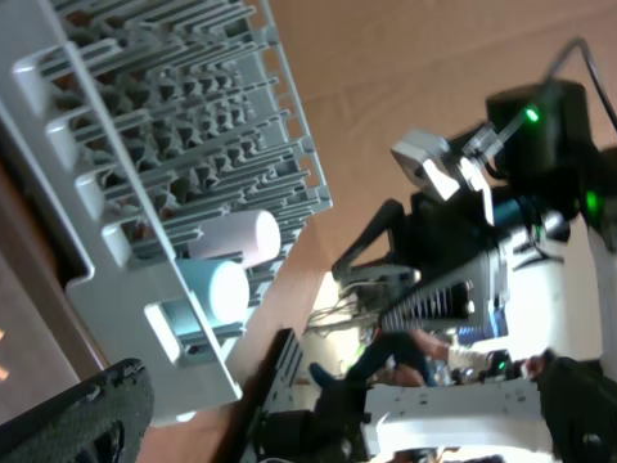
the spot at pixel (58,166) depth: 30.8 cm.
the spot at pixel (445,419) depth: 43.8 cm.
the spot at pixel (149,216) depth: 31.3 cm.
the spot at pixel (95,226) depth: 32.3 cm.
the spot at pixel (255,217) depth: 46.5 cm.
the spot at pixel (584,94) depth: 28.4 cm.
